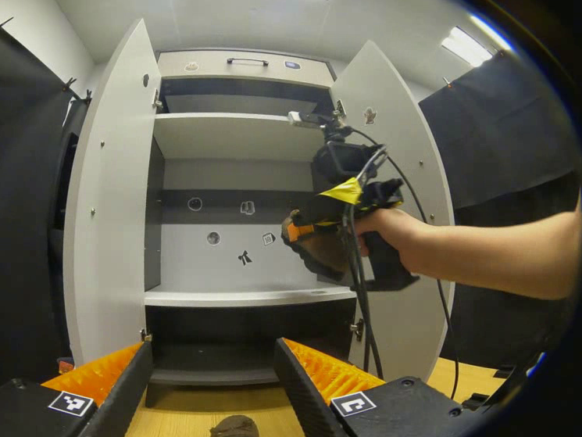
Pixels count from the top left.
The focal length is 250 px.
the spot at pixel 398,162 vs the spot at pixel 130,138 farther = spot at pixel 398,162
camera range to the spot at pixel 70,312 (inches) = 6
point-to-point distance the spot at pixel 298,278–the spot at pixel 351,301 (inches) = 10
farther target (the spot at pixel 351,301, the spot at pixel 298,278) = spot at pixel 298,278
